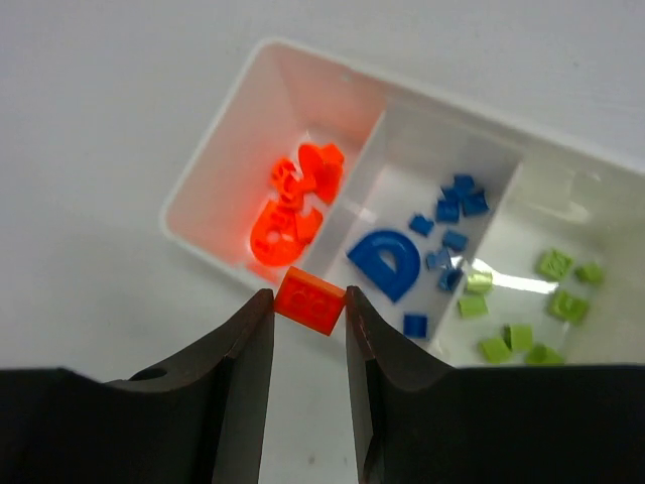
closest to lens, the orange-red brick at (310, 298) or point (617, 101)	orange-red brick at (310, 298)
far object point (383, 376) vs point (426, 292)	point (426, 292)
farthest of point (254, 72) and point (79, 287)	point (79, 287)
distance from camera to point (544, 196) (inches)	10
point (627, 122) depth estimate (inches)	11
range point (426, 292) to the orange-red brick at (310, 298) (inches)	6
